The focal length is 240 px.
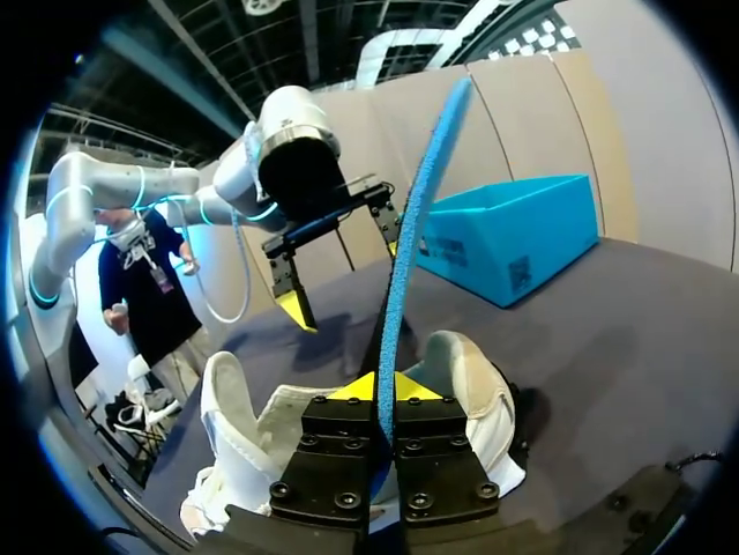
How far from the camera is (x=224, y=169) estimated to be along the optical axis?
275mm

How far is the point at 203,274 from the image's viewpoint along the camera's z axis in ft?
4.893

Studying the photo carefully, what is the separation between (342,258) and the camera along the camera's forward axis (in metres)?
1.592

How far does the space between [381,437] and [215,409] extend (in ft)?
0.264

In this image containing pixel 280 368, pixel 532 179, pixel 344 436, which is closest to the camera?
pixel 344 436

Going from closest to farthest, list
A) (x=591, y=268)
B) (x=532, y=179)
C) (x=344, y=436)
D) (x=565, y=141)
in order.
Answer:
(x=344, y=436), (x=591, y=268), (x=532, y=179), (x=565, y=141)

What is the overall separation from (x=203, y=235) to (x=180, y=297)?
0.944 m

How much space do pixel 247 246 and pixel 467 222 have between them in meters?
1.821

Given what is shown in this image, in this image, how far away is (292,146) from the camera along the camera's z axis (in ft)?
0.521

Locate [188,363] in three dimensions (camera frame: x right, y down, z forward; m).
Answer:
(-0.894, 0.359, 0.789)

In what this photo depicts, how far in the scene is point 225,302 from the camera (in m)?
1.602

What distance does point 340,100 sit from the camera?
1.349 m

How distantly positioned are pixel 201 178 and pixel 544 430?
231.1 centimetres

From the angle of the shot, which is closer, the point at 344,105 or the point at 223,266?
the point at 344,105

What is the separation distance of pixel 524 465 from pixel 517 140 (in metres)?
2.069

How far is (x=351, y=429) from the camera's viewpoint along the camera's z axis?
0.236ft

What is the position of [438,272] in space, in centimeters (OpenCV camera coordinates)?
(11.1, -2.6, 51.3)

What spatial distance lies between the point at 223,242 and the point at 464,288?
5.990ft

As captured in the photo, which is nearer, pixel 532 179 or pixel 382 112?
pixel 532 179

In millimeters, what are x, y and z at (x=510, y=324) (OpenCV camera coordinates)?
(160, 51, 281)

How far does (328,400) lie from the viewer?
85 millimetres

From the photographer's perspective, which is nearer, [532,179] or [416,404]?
[416,404]

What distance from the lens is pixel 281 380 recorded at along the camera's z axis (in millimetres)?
348
